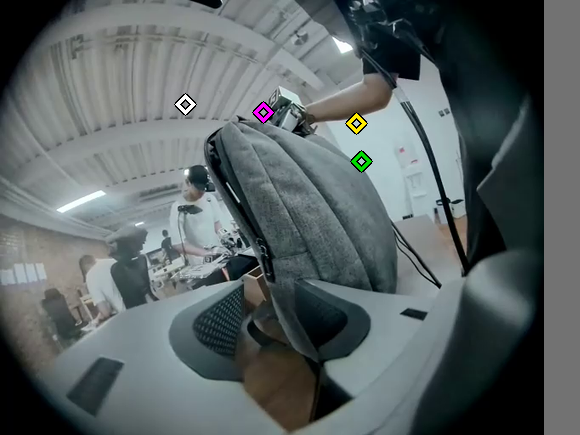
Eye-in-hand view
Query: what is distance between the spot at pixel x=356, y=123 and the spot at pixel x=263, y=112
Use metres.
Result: About 1.87 meters
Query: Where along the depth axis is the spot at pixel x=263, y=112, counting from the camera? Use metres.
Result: About 2.35 meters
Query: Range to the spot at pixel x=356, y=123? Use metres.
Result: About 1.57 meters
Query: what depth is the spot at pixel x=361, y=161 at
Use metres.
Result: About 1.72 meters
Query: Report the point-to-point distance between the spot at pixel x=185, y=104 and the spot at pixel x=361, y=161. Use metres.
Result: About 2.91 meters
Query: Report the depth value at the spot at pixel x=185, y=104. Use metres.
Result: About 1.41 meters
